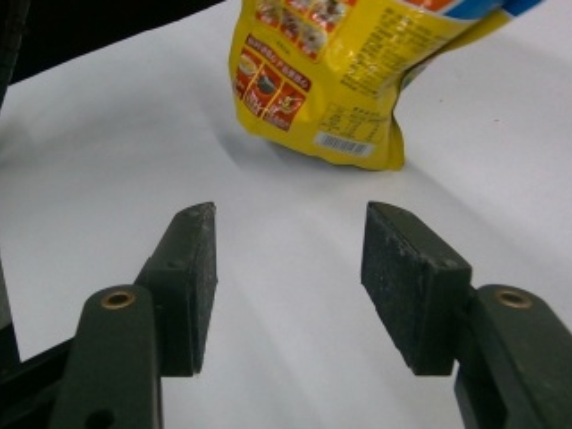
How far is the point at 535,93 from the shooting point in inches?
11.15

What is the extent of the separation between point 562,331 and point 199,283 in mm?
63

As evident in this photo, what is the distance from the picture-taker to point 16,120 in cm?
31.7

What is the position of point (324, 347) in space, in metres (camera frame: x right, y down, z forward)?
(0.018, 0.063, 0.184)

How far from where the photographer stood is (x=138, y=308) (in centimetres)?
6.5

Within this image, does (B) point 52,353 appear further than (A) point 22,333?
No

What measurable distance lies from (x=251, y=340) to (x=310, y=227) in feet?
0.239

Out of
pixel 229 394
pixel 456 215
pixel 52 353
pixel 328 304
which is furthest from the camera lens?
pixel 456 215

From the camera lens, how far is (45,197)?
0.260m

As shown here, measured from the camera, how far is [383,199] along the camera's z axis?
0.235 m

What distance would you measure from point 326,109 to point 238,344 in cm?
12.7

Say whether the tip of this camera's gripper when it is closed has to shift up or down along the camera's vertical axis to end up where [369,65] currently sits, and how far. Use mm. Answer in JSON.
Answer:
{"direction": "up", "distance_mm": 76}

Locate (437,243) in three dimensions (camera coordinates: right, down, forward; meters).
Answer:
(0.031, 0.006, 0.082)

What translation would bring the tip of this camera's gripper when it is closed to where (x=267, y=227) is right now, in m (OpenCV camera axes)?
(-0.013, 0.001, 0.117)

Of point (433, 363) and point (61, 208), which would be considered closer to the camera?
point (433, 363)

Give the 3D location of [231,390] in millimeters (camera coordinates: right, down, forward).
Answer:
(-25, 80, 175)

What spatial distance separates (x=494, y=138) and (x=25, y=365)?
0.275m

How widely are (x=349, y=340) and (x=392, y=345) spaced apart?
1.9 cm

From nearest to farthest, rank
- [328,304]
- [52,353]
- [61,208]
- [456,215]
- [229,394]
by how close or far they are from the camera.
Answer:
[52,353] → [229,394] → [328,304] → [456,215] → [61,208]

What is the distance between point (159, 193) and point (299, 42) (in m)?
0.130

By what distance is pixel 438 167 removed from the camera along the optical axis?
24.8cm

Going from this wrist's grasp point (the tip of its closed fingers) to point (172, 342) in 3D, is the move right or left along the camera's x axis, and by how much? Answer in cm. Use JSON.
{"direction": "left", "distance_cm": 2.3}

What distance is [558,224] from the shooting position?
216mm

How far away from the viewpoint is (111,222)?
242 mm

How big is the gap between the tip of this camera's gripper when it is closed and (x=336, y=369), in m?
0.093

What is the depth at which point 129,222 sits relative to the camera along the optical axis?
0.240m
